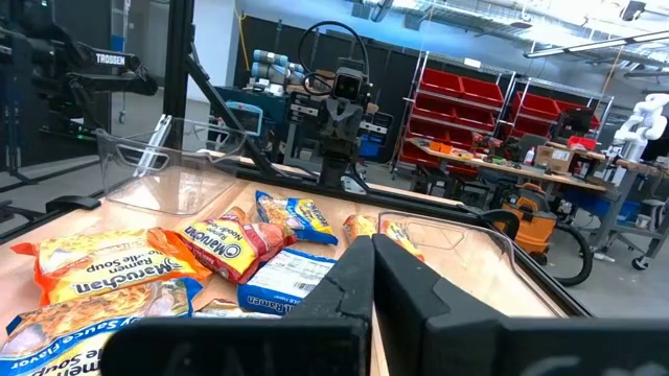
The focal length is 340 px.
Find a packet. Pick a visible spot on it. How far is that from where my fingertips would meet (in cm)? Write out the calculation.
Where the fingertips would meet: pixel (368, 247), depth ≈ 10.9 cm
Packet: pixel (294, 213), depth ≈ 54.6 cm
Ahead = object depth - fingertip depth = 54.6 - 10.9 = 43.7 cm
Right of the fingertips ≈ -7.8 cm
Down from the fingertips ≈ 2.0 cm
Total distance = √(ahead² + right² + down²) = √(43.7² + (-7.8)² + 2.0²) = 44.4 cm
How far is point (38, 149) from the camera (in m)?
2.71
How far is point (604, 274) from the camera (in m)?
3.01
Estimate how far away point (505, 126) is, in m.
4.51
